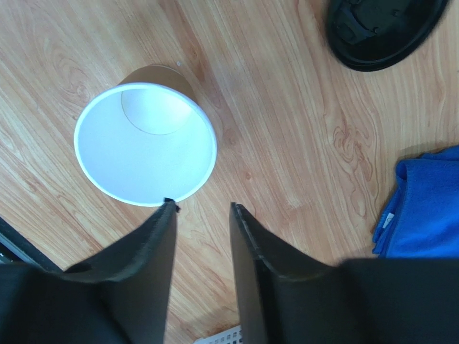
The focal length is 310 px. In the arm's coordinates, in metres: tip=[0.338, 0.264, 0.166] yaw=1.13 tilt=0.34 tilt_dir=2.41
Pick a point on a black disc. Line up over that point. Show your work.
Black disc: pixel (380, 29)
Where the gripper would land: (188, 105)
Gap right in the picture ≈ 0.156 m
Gap up in the picture ≈ 0.058 m
Picture right, in the arm's axes = (cos(yaw), sin(yaw)) = (cos(1.13), sin(1.13)) = (0.427, 0.904)
Picture up, in the arm's axes = (-sin(yaw), cos(yaw)) = (-0.904, 0.427)
Move = gap right × picture right + gap up × picture up = 0.156 × (0.427, 0.904) + 0.058 × (-0.904, 0.427) = (0.014, 0.166) m
New position = tip + move = (0.338, 0.264) + (0.014, 0.166) = (0.352, 0.430) m
Length of the move = √(0.014² + 0.166²) = 0.167 m
Already lined up (within 0.02 m)? 0.167 ≥ 0.02, so no
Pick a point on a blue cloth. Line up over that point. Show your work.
Blue cloth: pixel (452, 197)
Where the gripper would land: (188, 105)
Gap right in the picture ≈ 0.256 m
Gap up in the picture ≈ -0.092 m
Picture right, in the arm's axes = (cos(yaw), sin(yaw)) = (cos(1.13), sin(1.13)) = (0.427, 0.904)
Picture up, in the arm's axes = (-sin(yaw), cos(yaw)) = (-0.904, 0.427)
Move = gap right × picture right + gap up × picture up = 0.256 × (0.427, 0.904) + (-0.092) × (-0.904, 0.427) = (0.192, 0.192) m
New position = tip + move = (0.338, 0.264) + (0.192, 0.192) = (0.530, 0.456) m
Length of the move = √(0.192² + 0.192²) = 0.272 m
Already lined up (within 0.02 m)? 0.272 ≥ 0.02, so no
